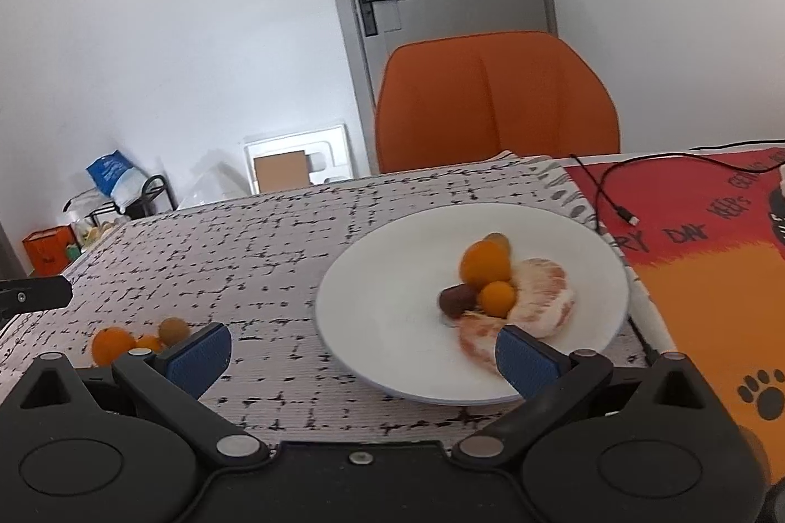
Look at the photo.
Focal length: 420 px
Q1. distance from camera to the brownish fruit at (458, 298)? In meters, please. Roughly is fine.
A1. 0.26 meters or so.

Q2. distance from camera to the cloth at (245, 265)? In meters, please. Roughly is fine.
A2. 0.40 meters or so.

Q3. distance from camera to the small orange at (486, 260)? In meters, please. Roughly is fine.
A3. 0.27 meters or so.

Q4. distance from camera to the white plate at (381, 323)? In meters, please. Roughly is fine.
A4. 0.28 meters or so.

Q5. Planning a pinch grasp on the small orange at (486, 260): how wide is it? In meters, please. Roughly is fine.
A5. Probably around 0.04 meters.

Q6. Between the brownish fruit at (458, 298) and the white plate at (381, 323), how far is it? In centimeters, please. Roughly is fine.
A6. Somewhere around 6 centimeters.

